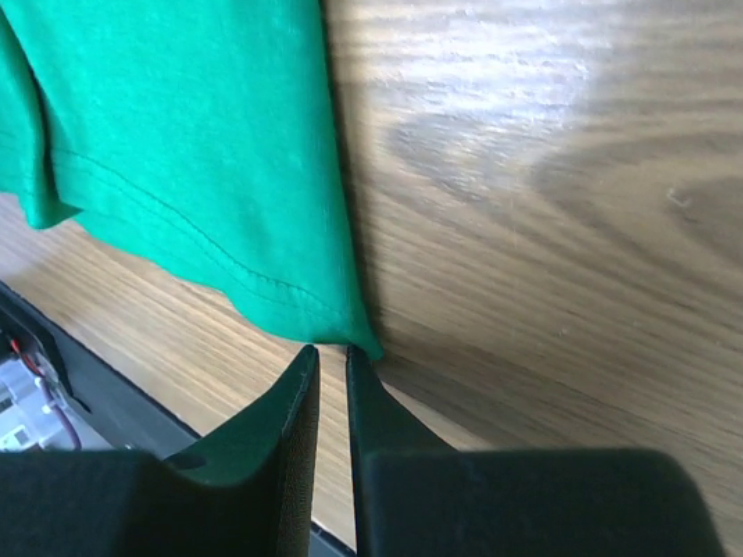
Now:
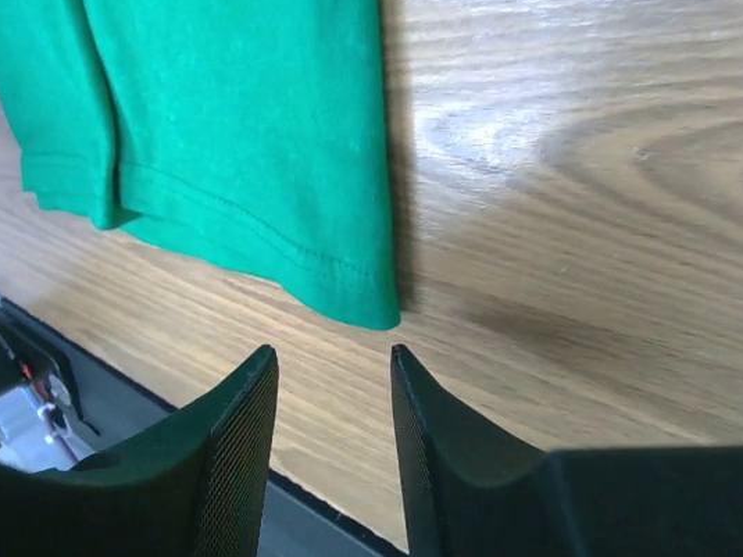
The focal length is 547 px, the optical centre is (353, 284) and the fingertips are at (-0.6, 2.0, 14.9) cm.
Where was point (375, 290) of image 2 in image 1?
[343, 324]
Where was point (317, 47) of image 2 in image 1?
[238, 32]
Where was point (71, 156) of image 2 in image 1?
[6, 135]
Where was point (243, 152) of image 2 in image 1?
[175, 150]
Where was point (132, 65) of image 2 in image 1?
[46, 36]
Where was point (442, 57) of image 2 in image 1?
[404, 43]
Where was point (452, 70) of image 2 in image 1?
[417, 60]
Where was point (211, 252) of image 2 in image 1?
[161, 257]
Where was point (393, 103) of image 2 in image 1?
[344, 101]
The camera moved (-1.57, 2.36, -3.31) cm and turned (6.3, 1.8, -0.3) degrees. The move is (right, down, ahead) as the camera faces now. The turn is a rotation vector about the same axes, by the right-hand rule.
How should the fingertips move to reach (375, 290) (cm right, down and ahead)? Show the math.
Match in image 1: (343, 324)
Lens distortion: small
Corrected for the turn = (343, 324) rotated by (-6.3, -1.8, 0.3) degrees = (325, 385)
Disparity in y = 385 − 290 = 95 px
Pixels from centre = 385 − 284 = 101 px
Depth = (focal length × move down − pixels from centre × move ahead) ÷ disparity = (547 × 2.36 − 101 × (-3.31)) ÷ 95 = (1290.92 − (-334.31)) ÷ 95 = 1625.23 ÷ 95 = 17.1 cm
Right of the camera = (x − centre x) × depth ÷ focal length = (375 − 353) × 17.1 ÷ 547 = 0.7 cm
Down from the camera = (y − centre y) × depth ÷ focal length = (290 − 284) × 17.1 ÷ 547 = 0.2 cm
Offset = (right, down, depth) − fingertips = (0.7, 0.2, 17.1) − (-0.6, 2.0, 14.9) = (1.3, -1.8, 2.2) cm
Would closing now pinch that exact spot? no
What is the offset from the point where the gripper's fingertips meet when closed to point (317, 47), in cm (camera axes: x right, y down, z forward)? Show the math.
Match in image 1: (238, 32)
Lens distortion: small
Corrected for the turn = (238, 32) rotated by (-6.3, -1.8, 0.3) degrees = (226, 100)
Disparity in x = 226 − 317 = -91 px
Pixels from centre = 226 − 353 = -127 px
Depth = (focal length × move right − pixels from centre × move ahead) ÷ disparity = (547 × (-1.57) − (-127) × (-3.31)) ÷ (-91) = (-858.79 − 420.37) ÷ (-91) = -1279.16 ÷ (-91) = 14.1 cm
Right of the camera = (x − centre x) × depth ÷ focal length = (317 − 353) × 14.1 ÷ 547 = -0.9 cm
Down from the camera = (y − centre y) × depth ÷ focal length = (47 − 284) × 14.1 ÷ 547 = -6.1 cm
Offset = (right, down, depth) − fingertips = (-0.9, -6.1, 14.1) − (-0.6, 2.0, 14.9) = (-0.3, -8.1, -0.8) cm
Would closing now pinch that exact spot? no
